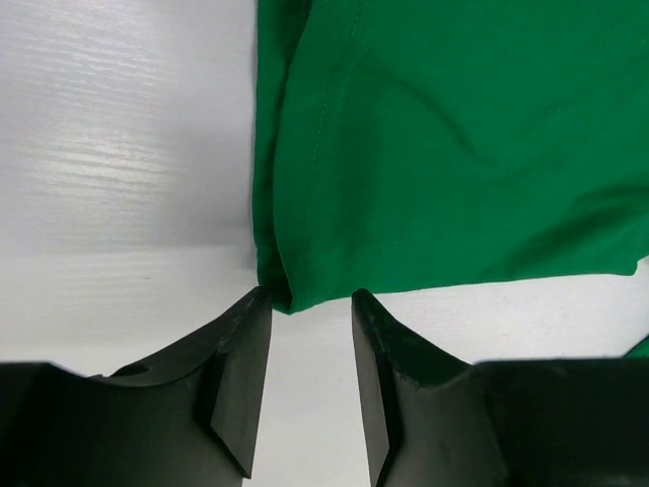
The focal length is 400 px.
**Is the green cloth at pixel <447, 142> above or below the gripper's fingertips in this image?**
In the image, the green cloth at pixel <447, 142> is above the gripper's fingertips.

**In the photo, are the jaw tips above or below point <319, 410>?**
In the photo, the jaw tips are above point <319, 410>.

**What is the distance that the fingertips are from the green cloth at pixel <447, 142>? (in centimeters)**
It's 8.0 centimeters.

